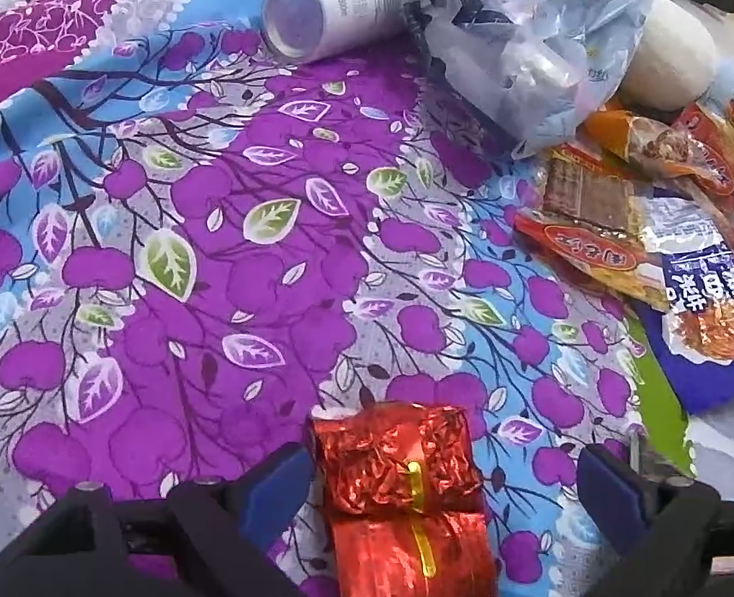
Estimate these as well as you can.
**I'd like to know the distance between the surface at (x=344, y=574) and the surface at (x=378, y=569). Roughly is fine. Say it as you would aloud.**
one centimetre

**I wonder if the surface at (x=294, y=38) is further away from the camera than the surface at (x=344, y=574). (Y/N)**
Y

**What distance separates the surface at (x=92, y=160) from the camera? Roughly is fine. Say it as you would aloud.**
twenty centimetres

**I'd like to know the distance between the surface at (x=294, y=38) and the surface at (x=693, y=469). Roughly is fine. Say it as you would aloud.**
thirty-three centimetres

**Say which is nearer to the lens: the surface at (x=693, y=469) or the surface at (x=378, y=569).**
the surface at (x=378, y=569)

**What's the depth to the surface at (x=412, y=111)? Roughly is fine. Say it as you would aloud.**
twenty-nine centimetres

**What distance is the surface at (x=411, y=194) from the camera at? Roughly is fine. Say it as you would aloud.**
twenty-six centimetres

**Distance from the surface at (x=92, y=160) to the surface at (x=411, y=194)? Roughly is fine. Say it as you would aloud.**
fifteen centimetres

